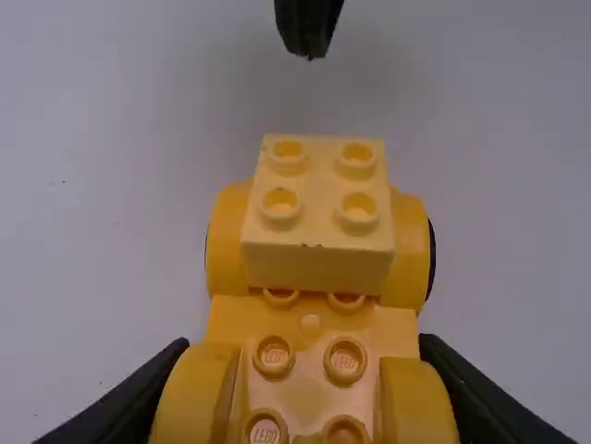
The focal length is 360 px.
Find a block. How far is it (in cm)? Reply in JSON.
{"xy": [318, 267], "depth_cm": 7.7}
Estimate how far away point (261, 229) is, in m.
0.07
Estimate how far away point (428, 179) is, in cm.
13.7
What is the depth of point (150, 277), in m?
0.11
